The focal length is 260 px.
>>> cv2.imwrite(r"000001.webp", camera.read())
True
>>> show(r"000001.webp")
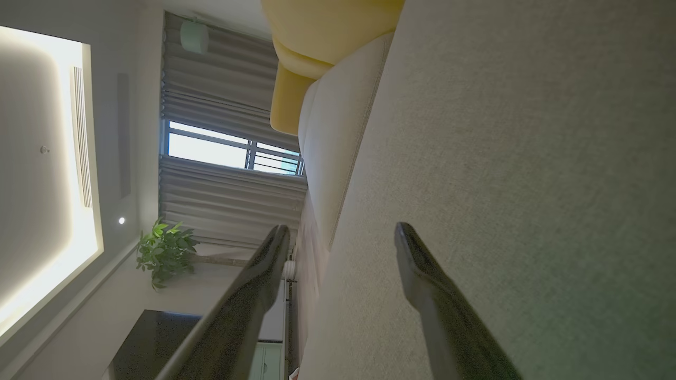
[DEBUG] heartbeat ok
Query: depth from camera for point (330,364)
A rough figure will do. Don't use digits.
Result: thirty-three centimetres
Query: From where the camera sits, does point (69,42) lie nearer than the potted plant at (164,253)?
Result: yes
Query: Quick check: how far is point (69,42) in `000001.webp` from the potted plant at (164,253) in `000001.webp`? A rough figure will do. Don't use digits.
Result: two hundred twenty-one centimetres
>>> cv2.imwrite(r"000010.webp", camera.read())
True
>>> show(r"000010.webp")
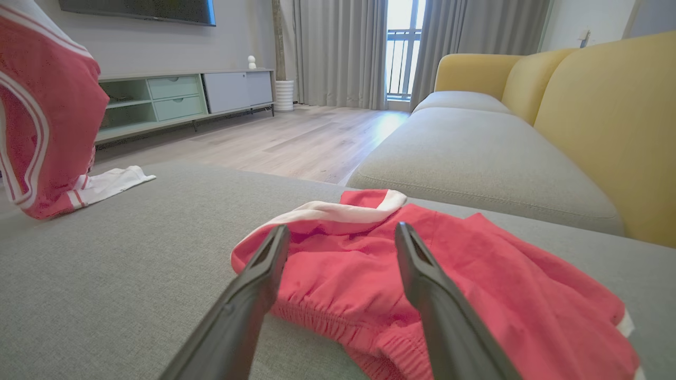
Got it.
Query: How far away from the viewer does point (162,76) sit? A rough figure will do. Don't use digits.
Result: one hundred eighty-two centimetres
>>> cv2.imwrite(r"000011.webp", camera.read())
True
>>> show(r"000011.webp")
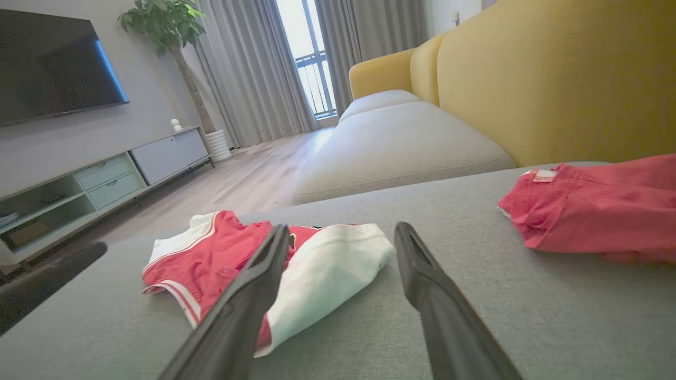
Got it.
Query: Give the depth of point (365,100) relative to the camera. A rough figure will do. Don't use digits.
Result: two hundred nine centimetres
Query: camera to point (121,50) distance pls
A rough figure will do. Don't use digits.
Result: two hundred forty-seven centimetres
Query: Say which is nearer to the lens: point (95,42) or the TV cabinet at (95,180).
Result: the TV cabinet at (95,180)
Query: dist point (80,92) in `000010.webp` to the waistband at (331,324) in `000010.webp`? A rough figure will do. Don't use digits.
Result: forty-seven centimetres
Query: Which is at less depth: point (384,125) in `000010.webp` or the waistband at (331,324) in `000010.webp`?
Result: the waistband at (331,324) in `000010.webp`
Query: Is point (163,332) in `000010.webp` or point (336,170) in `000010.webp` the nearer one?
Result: point (163,332) in `000010.webp`
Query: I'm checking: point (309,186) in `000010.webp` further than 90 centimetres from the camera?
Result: no
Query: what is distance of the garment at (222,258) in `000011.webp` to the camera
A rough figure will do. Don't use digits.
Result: thirty-one centimetres
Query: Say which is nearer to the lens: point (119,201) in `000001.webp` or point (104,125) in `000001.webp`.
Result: point (104,125) in `000001.webp`
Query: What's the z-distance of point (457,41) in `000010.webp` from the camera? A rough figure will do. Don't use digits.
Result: two hundred ninety-four centimetres
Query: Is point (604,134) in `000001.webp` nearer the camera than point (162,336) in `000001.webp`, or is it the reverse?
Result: point (604,134) in `000001.webp`
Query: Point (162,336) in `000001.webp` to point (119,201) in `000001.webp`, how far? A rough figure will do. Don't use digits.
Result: one hundred eighty-seven centimetres
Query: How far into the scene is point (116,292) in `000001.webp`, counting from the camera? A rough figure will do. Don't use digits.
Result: two hundred eighty-six centimetres
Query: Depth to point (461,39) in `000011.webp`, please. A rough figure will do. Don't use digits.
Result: ninety-six centimetres
